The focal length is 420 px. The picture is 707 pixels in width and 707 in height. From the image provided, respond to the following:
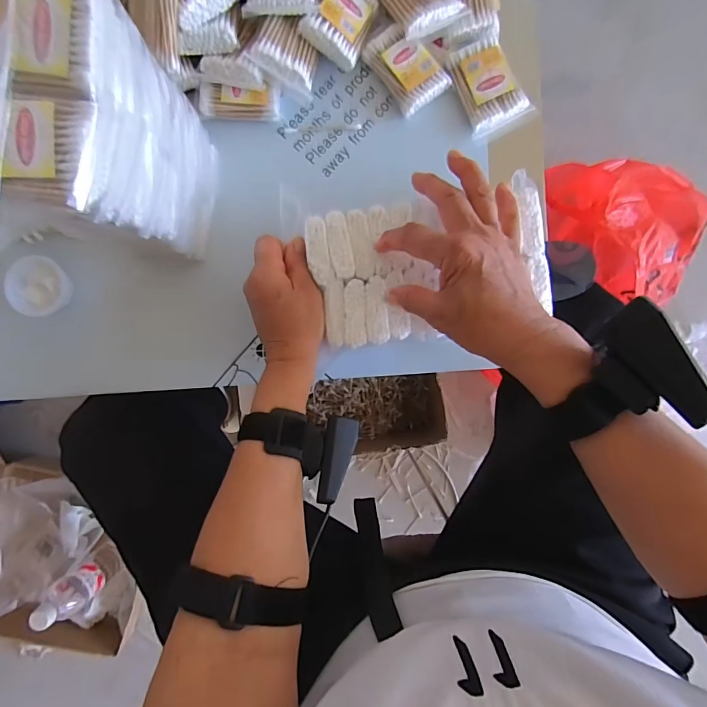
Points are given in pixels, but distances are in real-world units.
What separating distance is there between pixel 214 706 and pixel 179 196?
0.329 metres

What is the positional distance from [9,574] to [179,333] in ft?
2.379

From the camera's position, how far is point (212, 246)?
45.0cm

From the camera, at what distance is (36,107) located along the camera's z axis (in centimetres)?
21.9

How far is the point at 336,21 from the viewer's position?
382mm

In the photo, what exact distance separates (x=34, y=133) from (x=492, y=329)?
28.1cm

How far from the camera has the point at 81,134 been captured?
8.73 inches

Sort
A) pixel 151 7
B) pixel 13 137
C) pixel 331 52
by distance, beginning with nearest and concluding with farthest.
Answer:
pixel 13 137
pixel 151 7
pixel 331 52

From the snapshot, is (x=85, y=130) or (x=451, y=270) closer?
(x=85, y=130)

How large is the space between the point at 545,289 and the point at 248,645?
0.335 m

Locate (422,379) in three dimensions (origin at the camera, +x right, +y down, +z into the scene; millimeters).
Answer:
(137, 52, 841)

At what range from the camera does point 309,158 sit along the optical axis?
420mm

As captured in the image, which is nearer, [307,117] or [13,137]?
[13,137]

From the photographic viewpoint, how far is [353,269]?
34.7 centimetres

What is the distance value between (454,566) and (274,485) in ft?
0.708

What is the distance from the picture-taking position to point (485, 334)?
27.9 centimetres

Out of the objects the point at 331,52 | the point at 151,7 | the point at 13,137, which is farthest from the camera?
the point at 331,52

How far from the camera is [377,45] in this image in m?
0.399

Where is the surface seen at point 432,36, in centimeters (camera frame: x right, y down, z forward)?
(7.5, -30.0, 40.2)

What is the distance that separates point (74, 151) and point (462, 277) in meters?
0.231

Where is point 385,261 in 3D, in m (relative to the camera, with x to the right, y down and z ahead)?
(0.026, -0.076, 0.350)

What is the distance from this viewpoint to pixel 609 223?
605mm

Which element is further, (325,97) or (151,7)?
(325,97)
